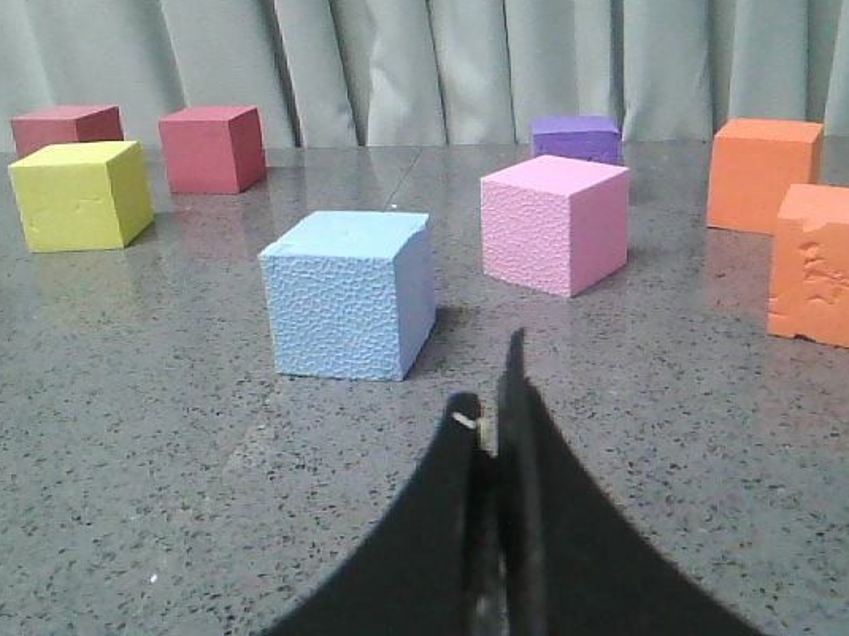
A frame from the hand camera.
Q: how much further forward from the gripper tips to the smooth block seen at column 554, row 211
Answer in a sentence.
A: Along where the gripper points, the separation between its tips and the smooth block seen at column 554, row 211 is 29.1 centimeters.
Q: need to line the fingers up with the smooth block seen at column 554, row 211, which way, left or right? Answer in a sentence.
A: The lateral correction needed for the smooth block seen at column 554, row 211 is to the right.
